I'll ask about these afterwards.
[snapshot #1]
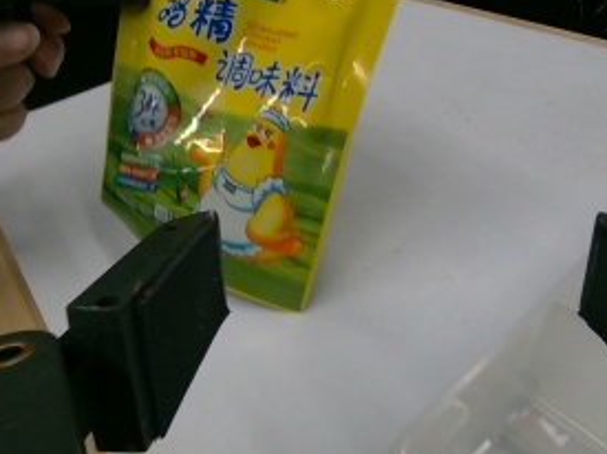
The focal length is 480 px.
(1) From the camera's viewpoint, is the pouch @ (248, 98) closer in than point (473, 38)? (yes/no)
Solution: Yes.
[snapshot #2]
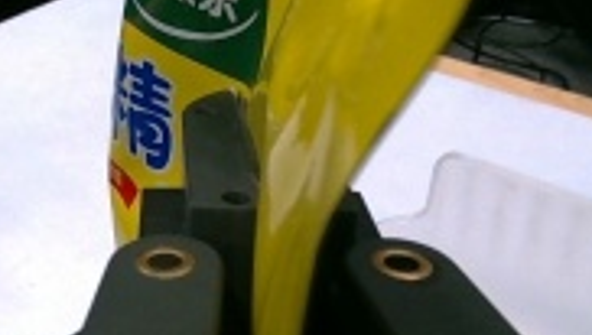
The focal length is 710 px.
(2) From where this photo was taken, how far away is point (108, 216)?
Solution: Roughly 0.427 m.
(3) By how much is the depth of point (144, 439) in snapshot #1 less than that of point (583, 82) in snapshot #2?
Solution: 1.762 m.
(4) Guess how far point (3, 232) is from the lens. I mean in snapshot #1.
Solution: Roughly 0.363 m.
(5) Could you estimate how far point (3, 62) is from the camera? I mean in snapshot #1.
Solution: Roughly 0.258 m.
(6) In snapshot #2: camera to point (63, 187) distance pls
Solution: Roughly 0.452 m.
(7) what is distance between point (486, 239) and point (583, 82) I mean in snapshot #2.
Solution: Roughly 1.648 m.
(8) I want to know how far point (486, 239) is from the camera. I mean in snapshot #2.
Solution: Roughly 0.320 m.
